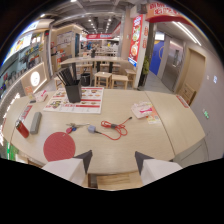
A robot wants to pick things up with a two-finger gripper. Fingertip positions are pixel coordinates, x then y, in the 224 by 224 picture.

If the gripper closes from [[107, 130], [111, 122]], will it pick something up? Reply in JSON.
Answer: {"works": true}

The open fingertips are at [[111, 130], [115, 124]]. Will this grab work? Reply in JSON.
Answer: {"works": true}

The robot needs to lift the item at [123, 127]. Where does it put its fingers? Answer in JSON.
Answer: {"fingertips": [[109, 131], [115, 122]]}

